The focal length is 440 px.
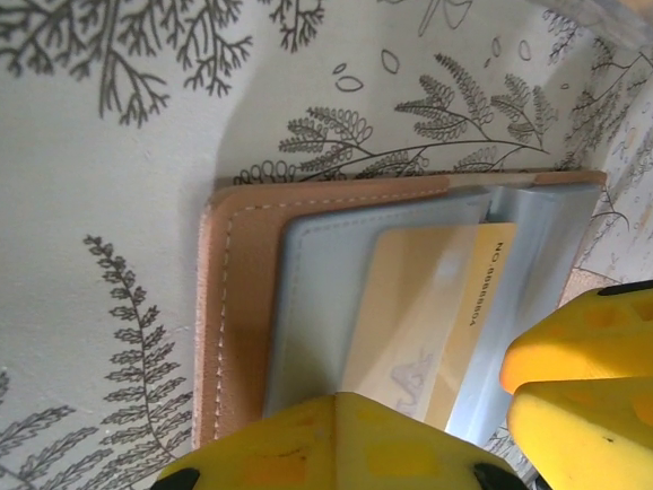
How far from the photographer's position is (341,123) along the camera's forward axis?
7.9 cm

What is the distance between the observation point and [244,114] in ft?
0.216

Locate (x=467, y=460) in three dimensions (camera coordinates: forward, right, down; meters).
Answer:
(0.063, 0.021, 0.031)

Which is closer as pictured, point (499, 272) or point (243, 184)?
point (243, 184)

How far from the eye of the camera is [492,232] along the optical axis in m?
0.114

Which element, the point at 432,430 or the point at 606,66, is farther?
the point at 606,66

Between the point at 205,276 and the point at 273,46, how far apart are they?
0.117 ft

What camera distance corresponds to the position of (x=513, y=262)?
130 millimetres

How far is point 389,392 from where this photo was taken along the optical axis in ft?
0.356

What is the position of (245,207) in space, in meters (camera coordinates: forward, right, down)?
(0.068, -0.012, -0.006)

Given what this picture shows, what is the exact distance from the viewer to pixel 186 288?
7.0cm

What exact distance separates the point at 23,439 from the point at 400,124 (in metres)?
0.082

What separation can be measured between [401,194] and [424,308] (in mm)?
30

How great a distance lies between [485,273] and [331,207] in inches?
2.40

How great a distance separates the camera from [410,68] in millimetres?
84

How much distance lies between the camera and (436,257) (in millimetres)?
101

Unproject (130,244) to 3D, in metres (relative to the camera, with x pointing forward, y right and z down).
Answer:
(0.062, -0.028, 0.000)

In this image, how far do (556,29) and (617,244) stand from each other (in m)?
0.164

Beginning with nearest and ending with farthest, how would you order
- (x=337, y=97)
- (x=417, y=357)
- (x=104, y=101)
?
(x=104, y=101)
(x=337, y=97)
(x=417, y=357)

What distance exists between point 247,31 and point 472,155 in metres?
0.068

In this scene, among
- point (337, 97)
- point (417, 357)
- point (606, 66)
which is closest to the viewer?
point (337, 97)

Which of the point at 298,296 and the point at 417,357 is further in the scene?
the point at 417,357

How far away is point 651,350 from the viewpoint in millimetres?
110
